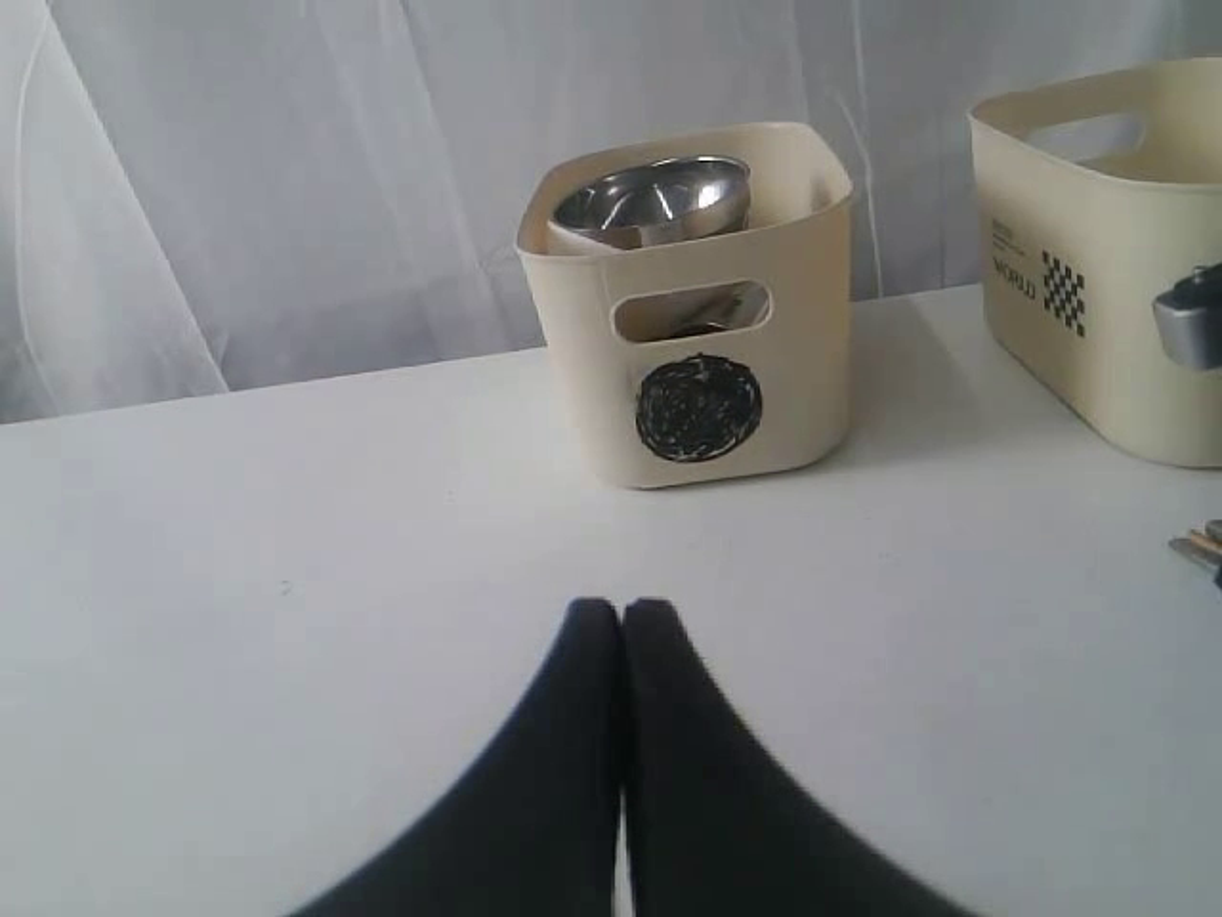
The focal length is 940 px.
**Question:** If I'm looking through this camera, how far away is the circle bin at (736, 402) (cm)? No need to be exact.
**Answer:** 48 cm

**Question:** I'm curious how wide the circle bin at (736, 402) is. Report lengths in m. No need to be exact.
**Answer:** 0.16 m

